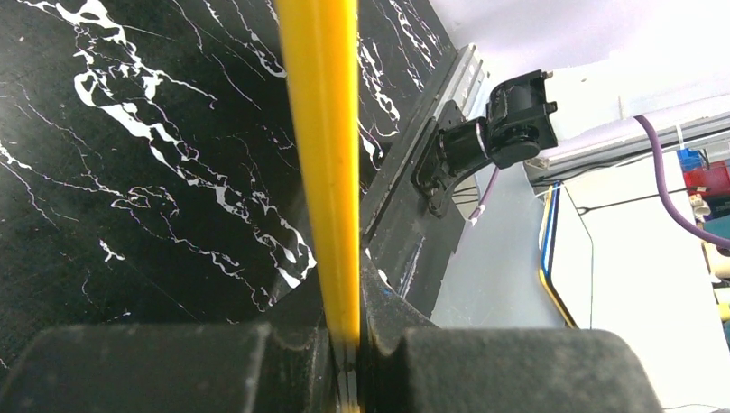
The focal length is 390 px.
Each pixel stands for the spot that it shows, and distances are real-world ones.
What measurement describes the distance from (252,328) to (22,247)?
0.221 m

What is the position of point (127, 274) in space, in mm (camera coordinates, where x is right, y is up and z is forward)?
(-136, -39, 217)

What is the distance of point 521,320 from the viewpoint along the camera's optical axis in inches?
24.33

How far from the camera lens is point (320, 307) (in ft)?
0.290

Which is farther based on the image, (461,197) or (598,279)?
(598,279)

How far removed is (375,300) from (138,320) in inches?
7.29

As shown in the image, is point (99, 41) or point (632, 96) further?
point (632, 96)

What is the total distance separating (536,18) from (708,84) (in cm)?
34.7

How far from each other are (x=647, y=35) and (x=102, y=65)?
0.730m

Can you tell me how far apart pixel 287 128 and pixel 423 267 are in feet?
0.713

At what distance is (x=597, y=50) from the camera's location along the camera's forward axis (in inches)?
25.64

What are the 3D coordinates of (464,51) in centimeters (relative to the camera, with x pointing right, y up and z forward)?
(17.6, 27.4, 70.0)

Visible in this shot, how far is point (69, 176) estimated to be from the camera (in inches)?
8.13

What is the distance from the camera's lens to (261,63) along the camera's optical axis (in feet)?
1.087

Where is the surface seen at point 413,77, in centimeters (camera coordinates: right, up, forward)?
(6.6, 17.5, 53.3)

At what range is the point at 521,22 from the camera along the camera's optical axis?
66.5 centimetres

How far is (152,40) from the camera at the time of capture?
10.31 inches

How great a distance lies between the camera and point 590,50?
0.655 meters

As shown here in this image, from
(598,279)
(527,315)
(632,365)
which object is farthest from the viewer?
(598,279)

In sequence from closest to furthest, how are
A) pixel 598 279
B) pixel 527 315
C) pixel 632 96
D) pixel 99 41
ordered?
pixel 99 41 → pixel 632 96 → pixel 527 315 → pixel 598 279

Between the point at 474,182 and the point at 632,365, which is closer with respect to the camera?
the point at 632,365

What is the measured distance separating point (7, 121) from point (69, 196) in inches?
1.80

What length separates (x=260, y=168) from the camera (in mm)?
305
